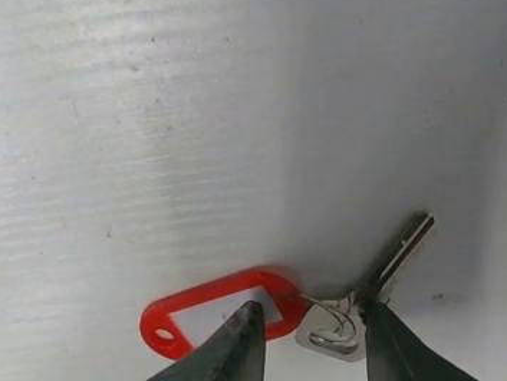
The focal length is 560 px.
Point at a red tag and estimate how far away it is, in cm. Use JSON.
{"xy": [177, 322], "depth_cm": 15.6}
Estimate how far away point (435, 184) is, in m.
0.13
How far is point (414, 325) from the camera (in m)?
0.16
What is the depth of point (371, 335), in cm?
13.2
